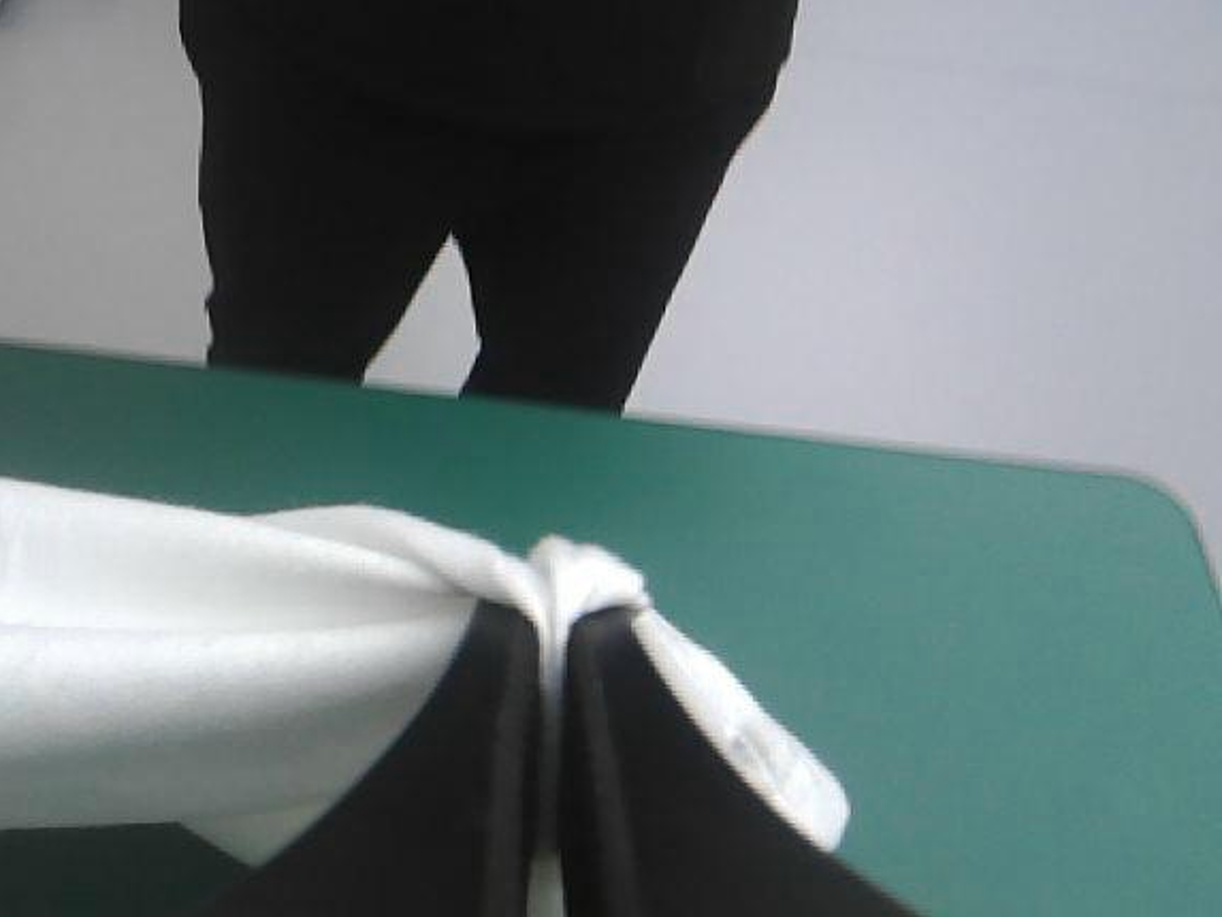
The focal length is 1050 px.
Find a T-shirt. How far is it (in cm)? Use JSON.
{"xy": [508, 24], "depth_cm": 57.0}
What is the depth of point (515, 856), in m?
0.071
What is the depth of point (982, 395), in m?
1.678
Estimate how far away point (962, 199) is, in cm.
197.3
